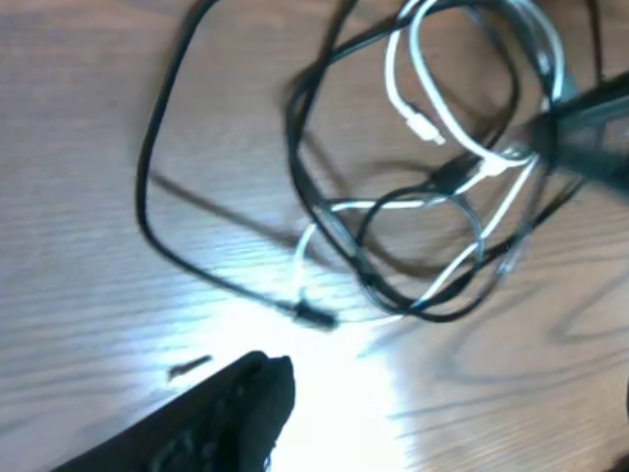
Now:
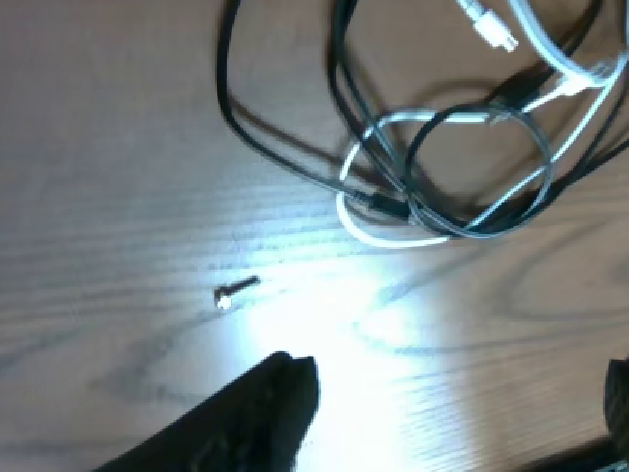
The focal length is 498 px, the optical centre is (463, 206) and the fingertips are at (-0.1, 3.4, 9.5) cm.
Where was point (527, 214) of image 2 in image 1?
[465, 285]
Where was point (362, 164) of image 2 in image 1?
[315, 246]
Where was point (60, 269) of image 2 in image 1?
[18, 357]
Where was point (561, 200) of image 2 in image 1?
[495, 270]
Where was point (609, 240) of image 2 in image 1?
[542, 305]
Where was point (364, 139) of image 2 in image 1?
[319, 220]
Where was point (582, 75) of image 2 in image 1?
[503, 159]
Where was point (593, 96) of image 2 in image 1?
[516, 174]
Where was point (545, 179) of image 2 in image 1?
[478, 254]
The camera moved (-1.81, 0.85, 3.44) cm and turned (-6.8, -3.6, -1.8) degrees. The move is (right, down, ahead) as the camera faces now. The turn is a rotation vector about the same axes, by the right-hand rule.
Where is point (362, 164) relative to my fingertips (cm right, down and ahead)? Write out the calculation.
Match in image 1: (315, 246)
Lens distortion: small
Corrected for the turn = (315, 246) rotated by (6.8, 3.6, 1.8) degrees = (349, 183)
Shift in y = 183 − 164 = 19 px
Pixels from centre = 183 − 206 = -23 px
Depth = (focal length × move down − pixels from centre × move ahead) / shift = (498 × 0.85 − (-23) × 3.44) / 19 = (423.3 − (-79.12)) / 19 = 502.42 / 19 = 26.4 cm
Right of the camera = (x − centre x) × depth / focal length = (362 − 463) × 26.4 / 498 = -5.4 cm
Down from the camera = (y − centre y) × depth / focal length = (164 − 206) × 26.4 / 498 = -2.2 cm
From the fingertips = (right, down, depth) − fingertips = (-5.4, -2.2, 26.4) − (-0.1, 3.4, 9.5) = (-5.3, -5.6, 16.9) cm
Would the fingertips close on that exact spot? no
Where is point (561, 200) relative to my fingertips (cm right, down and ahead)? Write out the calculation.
Match in image 1: (495, 270)
Lens distortion: small
Corrected for the turn = (495, 270) rotated by (6.8, 3.6, 1.8) degrees = (525, 212)
Shift in x = 525 − 561 = -36 px
Pixels from centre = 525 − 463 = 62 px
Depth = (focal length × move right − pixels from centre × move ahead) / shift = (498 × (-1.81) − 62 × 3.44) / (-36) = (-901.38 − 213.28) / (-36) = -1114.66 / (-36) = 31.0 cm
Right of the camera = (x − centre x) × depth / focal length = (561 − 463) × 31.0 / 498 = 6.1 cm
Down from the camera = (y − centre y) × depth / focal length = (200 − 206) × 31.0 / 498 = -0.4 cm
From the fingertips = (right, down, depth) − fingertips = (6.1, -0.4, 31.0) − (-0.1, 3.4, 9.5) = (6.2, -3.8, 21.5) cm
Would the fingertips close on that exact spot? no
